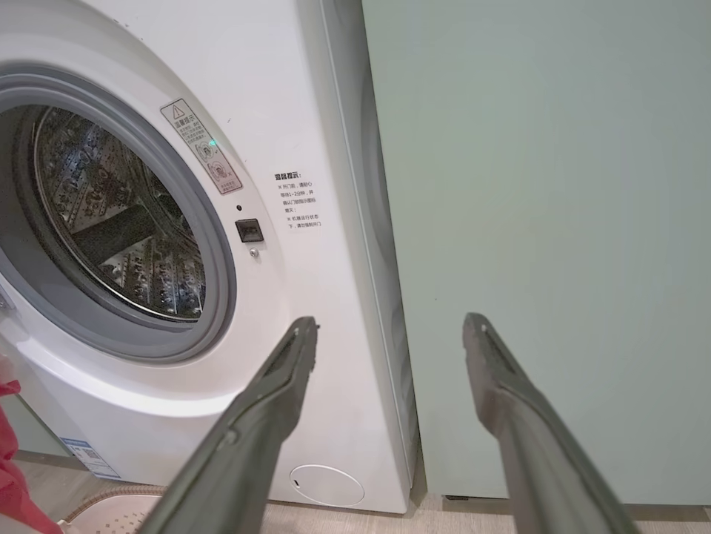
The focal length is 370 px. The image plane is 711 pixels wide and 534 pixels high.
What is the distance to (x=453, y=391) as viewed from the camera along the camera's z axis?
38.6cm

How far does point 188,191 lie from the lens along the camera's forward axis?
349mm

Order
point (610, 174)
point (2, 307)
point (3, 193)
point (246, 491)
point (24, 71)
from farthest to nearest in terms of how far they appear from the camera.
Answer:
1. point (2, 307)
2. point (3, 193)
3. point (24, 71)
4. point (610, 174)
5. point (246, 491)

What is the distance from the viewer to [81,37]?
296 mm

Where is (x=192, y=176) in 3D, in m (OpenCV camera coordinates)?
(-0.149, -0.082, 0.343)

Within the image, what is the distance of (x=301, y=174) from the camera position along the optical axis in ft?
0.96

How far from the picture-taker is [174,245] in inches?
30.56

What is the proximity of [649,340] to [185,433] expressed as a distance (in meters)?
0.59

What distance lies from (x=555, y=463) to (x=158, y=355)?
20.72 inches

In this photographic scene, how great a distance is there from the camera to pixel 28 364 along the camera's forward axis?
54.1cm

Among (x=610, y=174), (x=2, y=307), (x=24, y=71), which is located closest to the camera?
(x=610, y=174)

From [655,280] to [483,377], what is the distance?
11.65 inches

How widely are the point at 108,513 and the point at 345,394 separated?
41.7 cm

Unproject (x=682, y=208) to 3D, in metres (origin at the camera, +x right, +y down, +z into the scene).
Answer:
(0.246, -0.044, 0.247)

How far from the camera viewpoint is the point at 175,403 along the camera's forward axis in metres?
0.53

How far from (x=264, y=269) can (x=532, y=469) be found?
0.34 metres

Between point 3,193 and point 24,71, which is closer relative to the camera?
point 24,71

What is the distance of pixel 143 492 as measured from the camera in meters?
0.53

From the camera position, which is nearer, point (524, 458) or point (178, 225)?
point (524, 458)

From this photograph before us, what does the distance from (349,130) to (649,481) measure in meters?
0.53

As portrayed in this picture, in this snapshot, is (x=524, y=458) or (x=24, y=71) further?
(x=24, y=71)

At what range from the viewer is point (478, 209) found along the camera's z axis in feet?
0.92

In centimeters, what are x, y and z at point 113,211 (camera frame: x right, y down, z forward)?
(-43.7, -10.1, 68.5)
